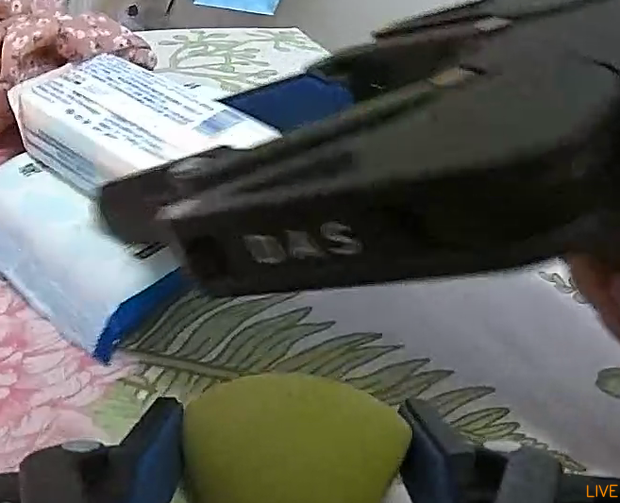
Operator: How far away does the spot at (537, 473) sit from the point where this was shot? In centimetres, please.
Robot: The depth is 9.6 cm.
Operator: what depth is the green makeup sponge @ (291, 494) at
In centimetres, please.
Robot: Depth: 12.2 cm.
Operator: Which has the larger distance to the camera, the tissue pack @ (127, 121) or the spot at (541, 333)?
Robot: It's the spot at (541, 333).
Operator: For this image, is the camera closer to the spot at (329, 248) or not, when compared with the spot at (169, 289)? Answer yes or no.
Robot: Yes.
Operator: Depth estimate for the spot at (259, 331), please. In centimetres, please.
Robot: The spot at (259, 331) sits about 20.4 cm away.
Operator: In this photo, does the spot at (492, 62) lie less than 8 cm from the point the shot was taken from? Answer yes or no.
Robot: No.
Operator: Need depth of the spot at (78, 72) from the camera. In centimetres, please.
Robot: 21.7 cm from the camera.
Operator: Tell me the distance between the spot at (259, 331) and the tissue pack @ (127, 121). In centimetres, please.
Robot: Just about 7.2 cm.
